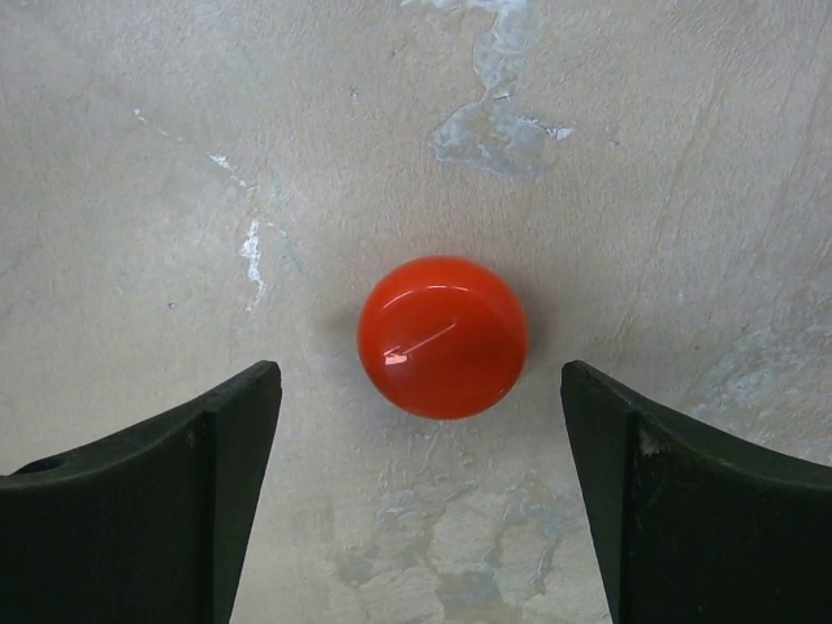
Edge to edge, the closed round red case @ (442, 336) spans 4.8 centimeters.
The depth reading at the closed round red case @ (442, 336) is 13.8 centimeters.
